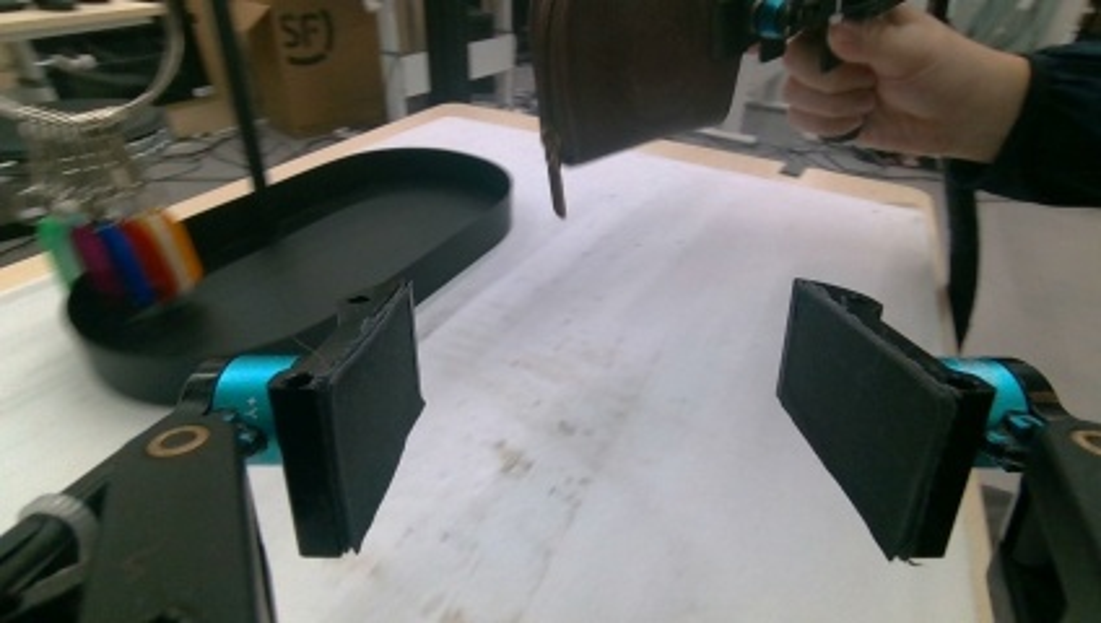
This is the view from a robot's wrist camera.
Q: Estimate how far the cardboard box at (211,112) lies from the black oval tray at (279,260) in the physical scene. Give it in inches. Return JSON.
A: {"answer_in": 100.9}
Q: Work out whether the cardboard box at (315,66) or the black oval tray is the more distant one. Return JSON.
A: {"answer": "cardboard box"}
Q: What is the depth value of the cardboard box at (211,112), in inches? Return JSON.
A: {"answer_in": 95.5}
